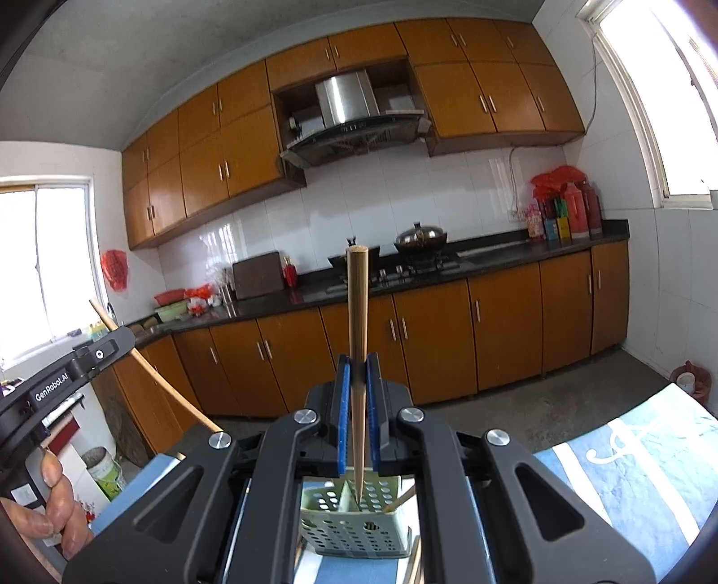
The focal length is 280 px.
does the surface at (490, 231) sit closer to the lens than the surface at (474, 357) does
no
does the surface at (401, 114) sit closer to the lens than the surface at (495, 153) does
yes
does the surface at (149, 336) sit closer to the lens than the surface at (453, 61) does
no
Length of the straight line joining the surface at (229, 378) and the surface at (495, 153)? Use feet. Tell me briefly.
Measured in 3D, the distance from the surface at (229, 378) to the surface at (495, 153) is 7.9 ft.
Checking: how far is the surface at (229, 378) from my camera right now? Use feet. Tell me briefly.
Along the camera's viewing axis, the surface at (229, 378) is 5.3 ft out.
